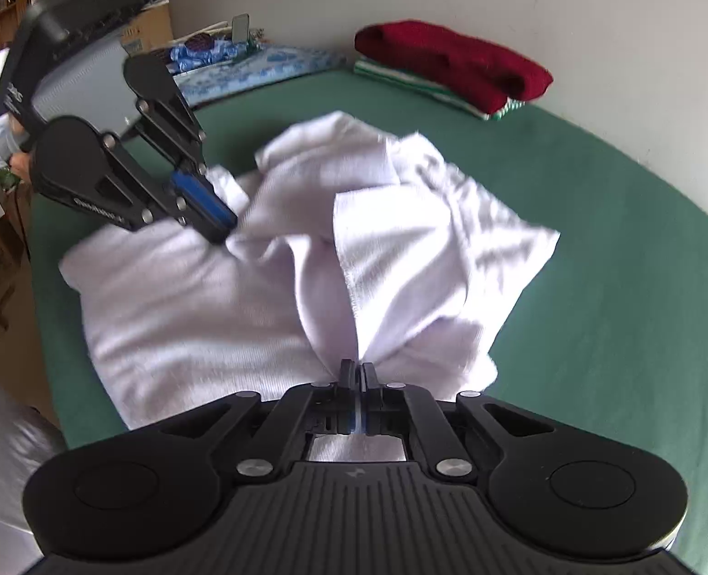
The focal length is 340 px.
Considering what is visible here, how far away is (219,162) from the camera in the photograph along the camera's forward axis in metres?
0.332

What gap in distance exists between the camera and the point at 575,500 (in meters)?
0.040

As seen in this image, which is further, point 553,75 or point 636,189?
point 553,75

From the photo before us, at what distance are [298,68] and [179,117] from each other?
1.941 ft

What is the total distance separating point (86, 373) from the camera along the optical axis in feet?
0.556

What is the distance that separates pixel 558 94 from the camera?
0.431 meters

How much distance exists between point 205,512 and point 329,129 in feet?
1.003

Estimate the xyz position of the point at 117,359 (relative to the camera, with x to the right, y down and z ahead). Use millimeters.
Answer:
(-142, 43, 164)

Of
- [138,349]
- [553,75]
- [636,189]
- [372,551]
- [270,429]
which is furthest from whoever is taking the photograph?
[553,75]

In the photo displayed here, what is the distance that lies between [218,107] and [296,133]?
0.899 feet

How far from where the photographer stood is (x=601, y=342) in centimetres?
19.4

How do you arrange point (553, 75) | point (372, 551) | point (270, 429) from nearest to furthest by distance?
point (372, 551), point (270, 429), point (553, 75)

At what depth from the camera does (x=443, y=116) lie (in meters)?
0.417

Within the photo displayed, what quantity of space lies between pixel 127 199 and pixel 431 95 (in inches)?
18.04

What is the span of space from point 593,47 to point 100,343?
0.698m

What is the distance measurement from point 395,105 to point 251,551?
50.7cm

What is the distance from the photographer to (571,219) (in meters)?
0.280

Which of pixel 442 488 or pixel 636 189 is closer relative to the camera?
pixel 442 488

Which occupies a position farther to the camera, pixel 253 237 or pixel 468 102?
pixel 468 102

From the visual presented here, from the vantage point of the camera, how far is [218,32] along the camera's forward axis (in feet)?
2.345

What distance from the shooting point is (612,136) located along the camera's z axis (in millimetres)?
399

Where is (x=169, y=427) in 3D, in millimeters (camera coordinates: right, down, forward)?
(-43, 32, 65)

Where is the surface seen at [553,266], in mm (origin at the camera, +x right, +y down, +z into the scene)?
(161, -17, 240)
